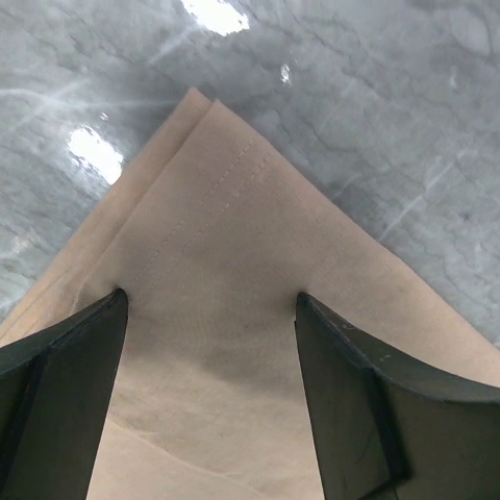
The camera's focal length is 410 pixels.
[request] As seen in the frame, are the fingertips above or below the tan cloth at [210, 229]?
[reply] below
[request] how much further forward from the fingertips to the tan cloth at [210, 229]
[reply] 0.7 inches
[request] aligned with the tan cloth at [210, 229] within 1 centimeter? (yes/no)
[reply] no
